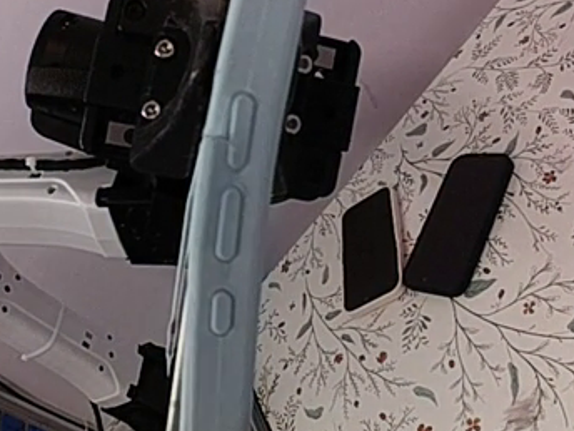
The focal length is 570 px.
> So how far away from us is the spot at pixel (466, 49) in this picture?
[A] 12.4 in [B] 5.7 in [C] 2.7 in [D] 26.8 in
D
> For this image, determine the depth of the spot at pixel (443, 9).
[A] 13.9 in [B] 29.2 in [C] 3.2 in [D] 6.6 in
B
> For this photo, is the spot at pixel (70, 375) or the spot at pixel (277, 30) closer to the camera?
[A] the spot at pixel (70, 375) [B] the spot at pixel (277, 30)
B
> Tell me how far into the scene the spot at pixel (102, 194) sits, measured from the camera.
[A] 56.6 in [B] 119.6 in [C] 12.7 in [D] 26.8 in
C
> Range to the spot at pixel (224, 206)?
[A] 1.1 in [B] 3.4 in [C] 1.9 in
B
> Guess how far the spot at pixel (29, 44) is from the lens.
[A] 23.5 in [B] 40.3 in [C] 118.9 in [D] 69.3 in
A
